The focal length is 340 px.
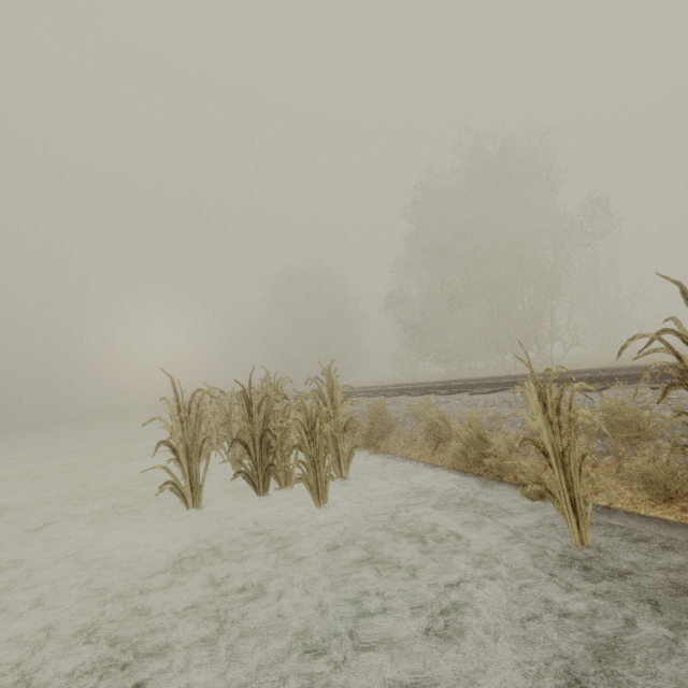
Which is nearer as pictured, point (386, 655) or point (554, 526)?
point (386, 655)

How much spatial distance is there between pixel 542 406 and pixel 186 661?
9.61 feet

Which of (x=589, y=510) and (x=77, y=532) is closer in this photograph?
(x=589, y=510)

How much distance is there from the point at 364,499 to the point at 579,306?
27.0 metres

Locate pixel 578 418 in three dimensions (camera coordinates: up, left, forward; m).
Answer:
(-0.52, -1.65, 2.41)

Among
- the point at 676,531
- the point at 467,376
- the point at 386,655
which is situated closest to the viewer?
the point at 386,655

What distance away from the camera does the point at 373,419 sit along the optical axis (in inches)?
267

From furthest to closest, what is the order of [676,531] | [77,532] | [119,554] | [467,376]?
[467,376], [77,532], [119,554], [676,531]

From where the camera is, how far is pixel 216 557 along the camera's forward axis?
3418 millimetres

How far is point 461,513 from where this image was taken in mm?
3463

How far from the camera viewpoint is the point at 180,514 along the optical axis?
16.0ft

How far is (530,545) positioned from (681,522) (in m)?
1.12

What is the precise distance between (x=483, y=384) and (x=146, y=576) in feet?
21.3

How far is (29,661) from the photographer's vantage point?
2.31m

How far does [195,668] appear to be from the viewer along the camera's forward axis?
205 cm

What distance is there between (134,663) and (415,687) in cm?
175

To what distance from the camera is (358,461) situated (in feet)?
20.5

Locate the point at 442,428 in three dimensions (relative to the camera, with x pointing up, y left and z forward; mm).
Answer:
(-1359, -1584, 5539)

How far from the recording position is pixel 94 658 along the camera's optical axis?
2.25 m

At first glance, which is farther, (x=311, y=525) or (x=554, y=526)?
(x=311, y=525)

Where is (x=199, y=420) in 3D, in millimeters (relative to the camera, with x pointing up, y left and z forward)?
(-1064, 2001, 4762)

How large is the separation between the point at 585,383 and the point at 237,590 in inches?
121
